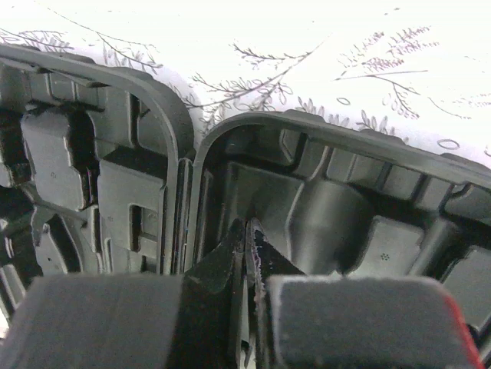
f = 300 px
With respect to the gripper tips, the lateral displacement of the tool case located at column 108, row 191 is 7 centimetres left.
